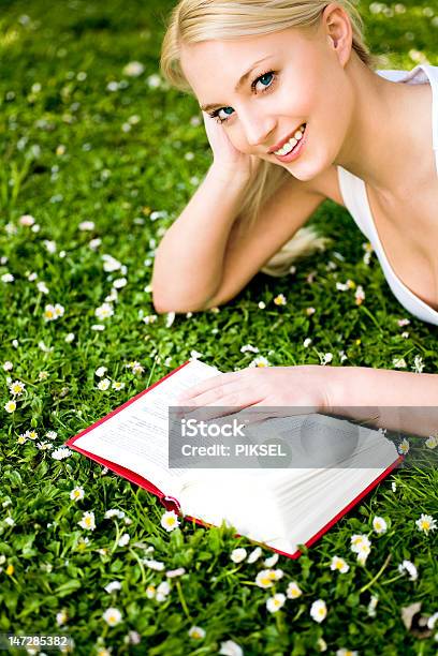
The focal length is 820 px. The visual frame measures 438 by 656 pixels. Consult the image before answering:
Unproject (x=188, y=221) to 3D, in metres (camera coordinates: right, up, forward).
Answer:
(-0.11, 0.40, 3.07)

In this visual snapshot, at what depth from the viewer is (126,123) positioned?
4742mm

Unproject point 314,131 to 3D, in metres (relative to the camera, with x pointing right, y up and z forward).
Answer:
(0.27, 0.57, 2.37)

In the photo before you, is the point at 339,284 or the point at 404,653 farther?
the point at 339,284

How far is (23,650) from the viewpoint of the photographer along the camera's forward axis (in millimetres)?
2010

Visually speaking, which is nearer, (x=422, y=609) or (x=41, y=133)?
(x=422, y=609)

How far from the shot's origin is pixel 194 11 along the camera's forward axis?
229 cm

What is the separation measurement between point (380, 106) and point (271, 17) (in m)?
0.57

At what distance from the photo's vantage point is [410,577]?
2.18 meters

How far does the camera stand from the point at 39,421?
2775 millimetres

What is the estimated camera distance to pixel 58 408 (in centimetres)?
285

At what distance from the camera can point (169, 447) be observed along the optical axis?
2.42 meters

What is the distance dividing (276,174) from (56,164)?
178 cm

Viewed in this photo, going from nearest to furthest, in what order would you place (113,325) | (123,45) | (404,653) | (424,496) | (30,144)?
(404,653), (424,496), (113,325), (30,144), (123,45)

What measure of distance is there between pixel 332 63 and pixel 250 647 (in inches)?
63.3

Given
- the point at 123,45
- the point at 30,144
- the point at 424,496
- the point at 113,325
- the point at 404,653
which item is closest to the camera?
the point at 404,653

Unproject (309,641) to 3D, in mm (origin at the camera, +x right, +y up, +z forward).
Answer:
(222, -769, 2008)

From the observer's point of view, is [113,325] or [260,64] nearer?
[260,64]

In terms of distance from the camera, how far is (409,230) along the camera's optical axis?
288 cm

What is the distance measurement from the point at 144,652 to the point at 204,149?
9.96 ft

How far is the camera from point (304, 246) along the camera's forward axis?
11.7ft

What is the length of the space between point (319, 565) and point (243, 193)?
139 centimetres

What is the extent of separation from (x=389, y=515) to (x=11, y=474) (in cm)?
115
